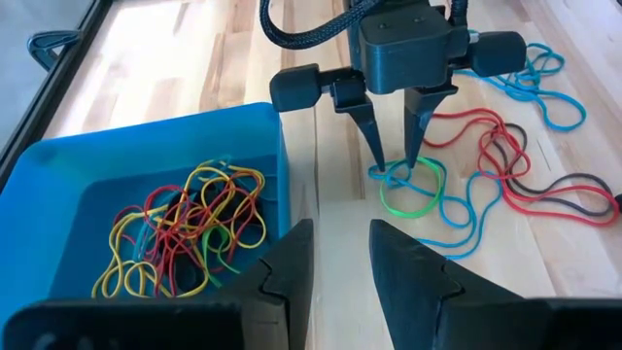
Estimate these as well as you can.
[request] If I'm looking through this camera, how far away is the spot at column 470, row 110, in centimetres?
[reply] 32.2 centimetres
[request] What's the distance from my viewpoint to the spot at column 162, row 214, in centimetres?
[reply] 28.5 centimetres
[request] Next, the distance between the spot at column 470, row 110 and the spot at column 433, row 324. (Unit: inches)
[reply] 12.3 inches
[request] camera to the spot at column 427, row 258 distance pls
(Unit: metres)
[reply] 0.075 metres
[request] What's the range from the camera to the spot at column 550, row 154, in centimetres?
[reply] 28.5 centimetres
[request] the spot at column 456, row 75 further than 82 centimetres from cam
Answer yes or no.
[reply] No
